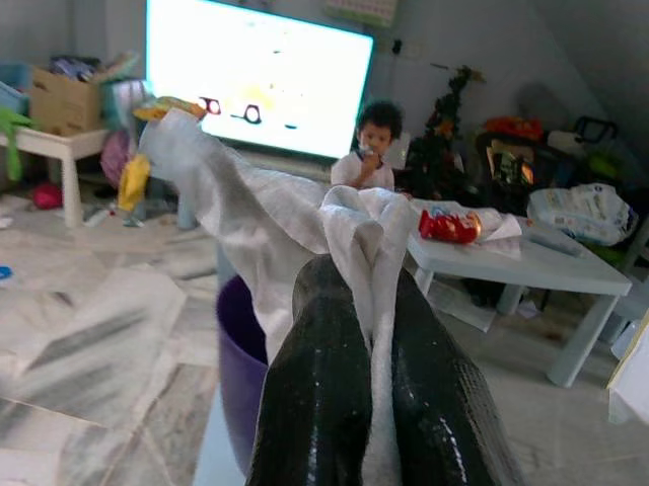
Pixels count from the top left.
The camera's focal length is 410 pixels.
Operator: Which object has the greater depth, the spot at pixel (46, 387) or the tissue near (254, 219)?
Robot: spot at pixel (46, 387)
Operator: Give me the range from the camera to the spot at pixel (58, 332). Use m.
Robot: 1.242
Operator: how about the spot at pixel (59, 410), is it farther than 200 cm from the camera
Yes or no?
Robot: no
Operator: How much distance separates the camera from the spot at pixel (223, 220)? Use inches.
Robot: 4.9
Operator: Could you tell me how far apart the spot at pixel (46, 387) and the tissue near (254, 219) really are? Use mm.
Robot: 1244
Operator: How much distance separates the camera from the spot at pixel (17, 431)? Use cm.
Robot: 95.4
